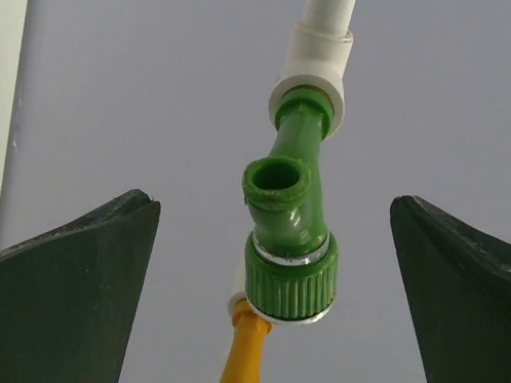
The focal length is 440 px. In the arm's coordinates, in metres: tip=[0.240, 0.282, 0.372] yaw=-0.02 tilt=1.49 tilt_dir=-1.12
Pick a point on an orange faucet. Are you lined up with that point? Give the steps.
Orange faucet: pixel (245, 357)
Going straight down, the gripper lands at: (273, 188)
Gap right in the image ≈ -0.143 m
Gap up in the image ≈ -0.056 m
Image right, in the arm's axes = (cos(yaw), sin(yaw)) = (cos(-0.02), sin(-0.02)) = (1.000, -0.020)
Image up, in the arm's axes = (-sin(yaw), cos(yaw)) = (0.020, 1.000)
Move = gap right × image right + gap up × image up = -0.143 × (1.000, -0.020) + (-0.056) × (0.020, 1.000) = (-0.144, -0.053) m
Target = tip + move = (0.240, 0.282) + (-0.144, -0.053) = (0.096, 0.229) m
Distance to move = √((-0.144)² + (-0.053)²) = 0.153 m
Lined up (within 0.02 m)? 0.153 ≥ 0.02, so no
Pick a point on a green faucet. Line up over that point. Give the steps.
Green faucet: pixel (290, 234)
Going straight down, the gripper lands at: (273, 188)
Gap right in the image ≈ -0.010 m, ignoring height (the point only appears right of the landing spot because of the viewpoint)
Gap up in the image ≈ 0.009 m, ignoring height (the point only appears below the landing spot because of the viewpoint)
Image right, in the arm's axes = (cos(yaw), sin(yaw)) = (cos(-0.02), sin(-0.02)) = (1.000, -0.020)
Image up, in the arm's axes = (-sin(yaw), cos(yaw)) = (0.020, 1.000)
Move = gap right × image right + gap up × image up = -0.010 × (1.000, -0.020) + 0.009 × (0.020, 1.000) = (-0.010, 0.009) m
Target = tip + move = (0.240, 0.282) + (-0.010, 0.009) = (0.230, 0.291) m
Distance to move = √((-0.010)² + 0.009²) = 0.013 m
Lined up already (within 0.02 m)? 0.013 < 0.02, so yes
